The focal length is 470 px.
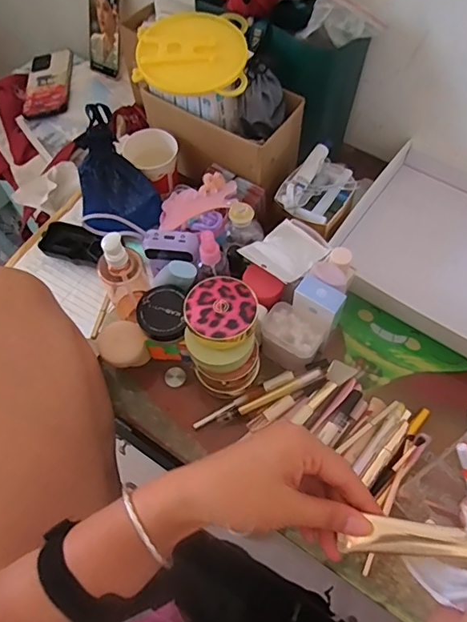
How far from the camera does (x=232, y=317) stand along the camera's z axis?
47.4 centimetres

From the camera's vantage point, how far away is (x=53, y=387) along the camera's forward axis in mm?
436

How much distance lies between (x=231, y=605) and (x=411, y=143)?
73.0cm

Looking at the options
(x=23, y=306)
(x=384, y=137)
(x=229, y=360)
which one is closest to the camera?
(x=23, y=306)

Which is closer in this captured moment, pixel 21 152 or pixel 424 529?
pixel 424 529

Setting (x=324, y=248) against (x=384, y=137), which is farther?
(x=384, y=137)

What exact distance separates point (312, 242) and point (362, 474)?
0.266 meters

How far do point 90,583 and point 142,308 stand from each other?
0.278m

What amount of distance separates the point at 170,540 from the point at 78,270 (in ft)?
1.378

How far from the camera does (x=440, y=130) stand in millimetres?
635

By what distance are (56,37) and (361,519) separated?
1.128 meters

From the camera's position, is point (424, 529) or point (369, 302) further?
point (369, 302)

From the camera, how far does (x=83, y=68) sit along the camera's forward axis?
84.9cm

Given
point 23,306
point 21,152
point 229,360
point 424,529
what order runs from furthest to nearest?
point 21,152, point 229,360, point 23,306, point 424,529

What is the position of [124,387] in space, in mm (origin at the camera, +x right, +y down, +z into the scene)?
(-133, 93, 577)

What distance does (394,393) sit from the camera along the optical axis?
1.827ft

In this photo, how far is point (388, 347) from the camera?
584mm

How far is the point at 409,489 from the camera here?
1.579 ft

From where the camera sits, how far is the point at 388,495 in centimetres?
48.2

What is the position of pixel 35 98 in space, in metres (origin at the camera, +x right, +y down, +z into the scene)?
(-0.339, -0.363, 0.815)

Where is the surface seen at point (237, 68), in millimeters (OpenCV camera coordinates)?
(5, -280, 551)

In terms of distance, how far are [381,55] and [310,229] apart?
0.795 feet

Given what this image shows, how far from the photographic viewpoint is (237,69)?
550 millimetres
